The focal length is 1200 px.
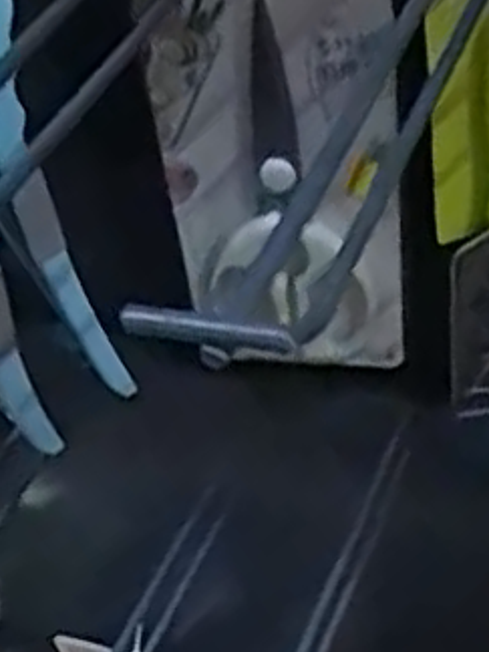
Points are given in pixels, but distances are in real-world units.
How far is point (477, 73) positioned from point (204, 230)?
0.561 ft

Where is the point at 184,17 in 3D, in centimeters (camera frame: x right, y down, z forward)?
(-2.6, -13.5, 56.4)

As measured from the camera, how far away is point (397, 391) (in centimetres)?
76.3

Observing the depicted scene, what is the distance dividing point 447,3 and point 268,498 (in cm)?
56.3

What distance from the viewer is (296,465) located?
3.263 feet

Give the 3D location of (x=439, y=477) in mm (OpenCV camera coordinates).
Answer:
(209, 162, 1270)

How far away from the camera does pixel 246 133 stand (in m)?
0.603

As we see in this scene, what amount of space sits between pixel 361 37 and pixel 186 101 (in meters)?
0.090

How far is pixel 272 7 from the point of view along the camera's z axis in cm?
55.4

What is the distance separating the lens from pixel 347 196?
614mm

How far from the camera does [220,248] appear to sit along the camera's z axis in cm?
64.8

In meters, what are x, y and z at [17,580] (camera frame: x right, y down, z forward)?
(-0.245, 0.275, 1.301)

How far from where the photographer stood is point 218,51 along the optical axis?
1.891 feet

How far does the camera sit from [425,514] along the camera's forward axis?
129.1 cm

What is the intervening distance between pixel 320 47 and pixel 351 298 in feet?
0.457

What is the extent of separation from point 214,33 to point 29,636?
0.940 meters

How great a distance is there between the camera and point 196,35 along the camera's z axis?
570mm
